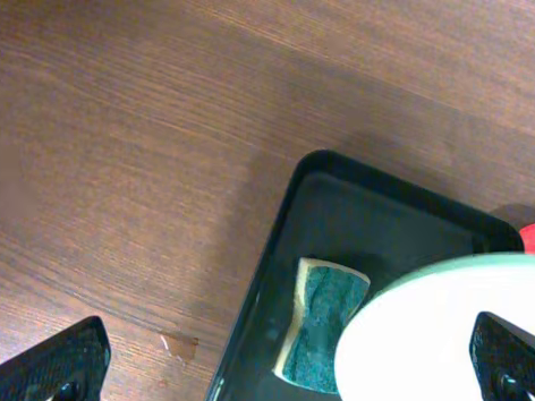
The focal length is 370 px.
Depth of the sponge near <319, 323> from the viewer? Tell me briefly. About 27.6 cm from the camera.
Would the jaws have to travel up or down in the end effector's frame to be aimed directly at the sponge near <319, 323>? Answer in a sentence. It's down.
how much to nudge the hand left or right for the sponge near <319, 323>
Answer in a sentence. That's 2.0 cm right.
